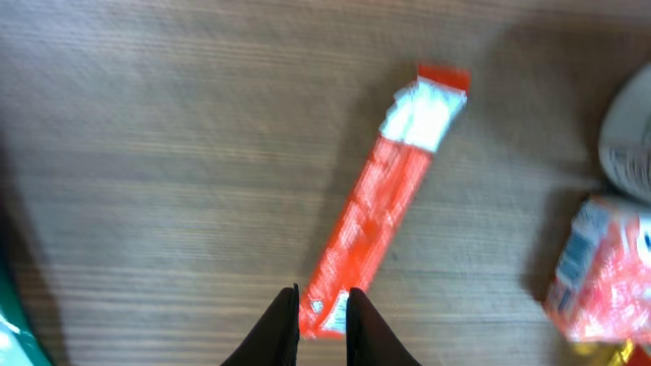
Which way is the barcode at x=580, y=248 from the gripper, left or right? Right
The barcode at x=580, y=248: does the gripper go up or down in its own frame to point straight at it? Down
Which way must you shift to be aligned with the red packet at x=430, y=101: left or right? Right
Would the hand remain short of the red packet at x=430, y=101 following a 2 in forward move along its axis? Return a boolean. True
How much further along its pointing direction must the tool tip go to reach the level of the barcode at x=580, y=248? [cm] 6.4 cm
